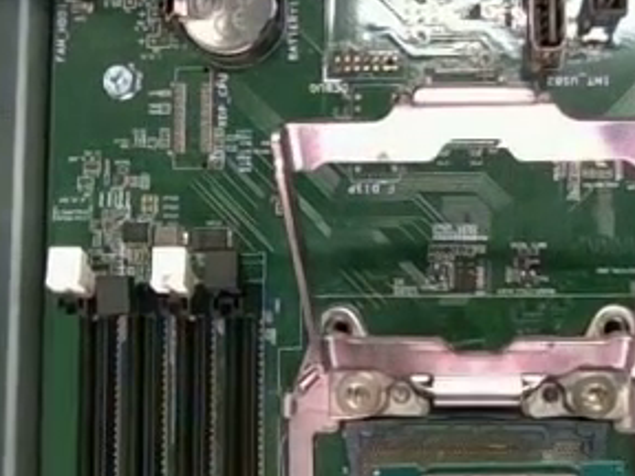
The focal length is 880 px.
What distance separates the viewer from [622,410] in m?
0.17

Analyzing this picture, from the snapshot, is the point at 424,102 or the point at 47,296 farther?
the point at 47,296

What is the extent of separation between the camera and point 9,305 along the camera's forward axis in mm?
185

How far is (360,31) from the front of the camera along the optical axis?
182 millimetres

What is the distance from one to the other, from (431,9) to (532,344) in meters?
0.07

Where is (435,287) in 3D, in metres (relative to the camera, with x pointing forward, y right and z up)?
(0.177, 0.024, -0.010)

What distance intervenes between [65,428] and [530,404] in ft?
0.31

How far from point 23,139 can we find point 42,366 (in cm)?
4.7

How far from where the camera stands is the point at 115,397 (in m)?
0.18

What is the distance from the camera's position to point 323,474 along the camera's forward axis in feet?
0.58

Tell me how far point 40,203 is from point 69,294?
27mm

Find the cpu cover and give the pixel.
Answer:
(479,144)

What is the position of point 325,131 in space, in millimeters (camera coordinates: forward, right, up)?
(133, 1, 16)

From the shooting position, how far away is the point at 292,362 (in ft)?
0.59

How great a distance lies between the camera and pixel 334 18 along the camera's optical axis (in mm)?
183

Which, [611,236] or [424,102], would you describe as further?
[611,236]

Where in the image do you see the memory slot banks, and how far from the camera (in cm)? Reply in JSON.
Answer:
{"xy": [159, 452], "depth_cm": 18.4}

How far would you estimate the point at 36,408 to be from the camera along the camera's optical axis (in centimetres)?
19.0
